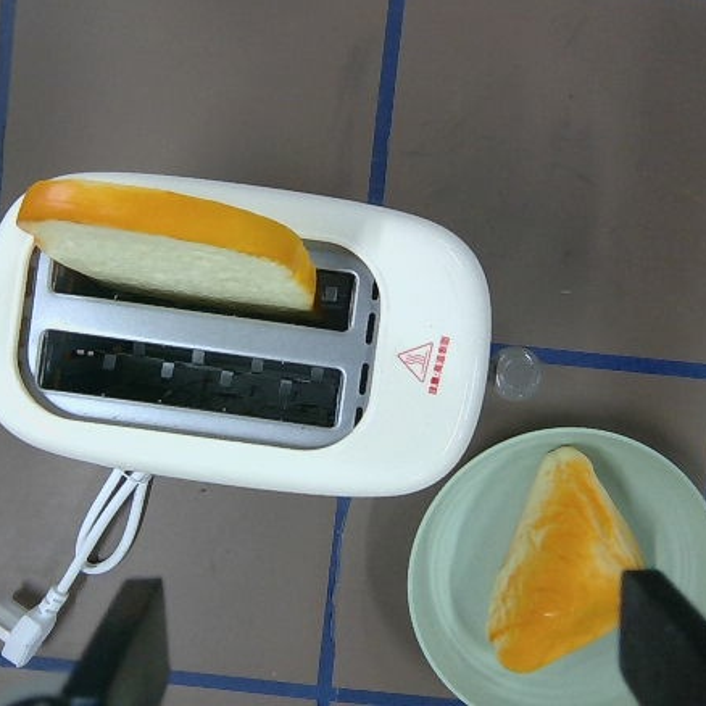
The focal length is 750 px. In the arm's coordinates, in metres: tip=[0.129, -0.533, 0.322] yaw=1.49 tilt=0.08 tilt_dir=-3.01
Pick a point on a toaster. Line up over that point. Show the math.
Toaster: pixel (348, 398)
Spot straight below the gripper: (369, 453)
Error right in the picture ≈ -0.008 m
Error up in the picture ≈ 0.023 m
Picture right, in the arm's axes = (cos(yaw), sin(yaw)) = (cos(1.49), sin(1.49)) = (0.081, 0.997)
Picture up, in the arm's axes = (-sin(yaw), cos(yaw)) = (-0.997, 0.081)
Move = error right * picture right + error up * picture up = -0.008 * (0.081, 0.997) + 0.023 * (-0.997, 0.081) = (-0.024, -0.006) m
New position = tip + move = (0.129, -0.533) + (-0.024, -0.006) = (0.105, -0.539) m
Distance to move = sqrt((-0.024)^2 + (-0.006)^2) = 0.025 m
Lined up before the move (within 0.02 m)? 0.025 >= 0.02, so no
